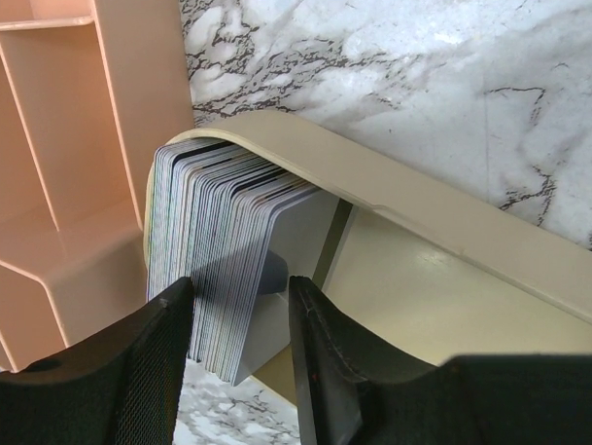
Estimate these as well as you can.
> Which is farther away in this picture, point <181, 283> or point <199, 417>?
point <199, 417>
> Is the gap between the camera and point <29, 227> smaller than 30 cm? (yes/no)
yes
> Find the distance between point <156, 190> and the camera.
13.4 cm
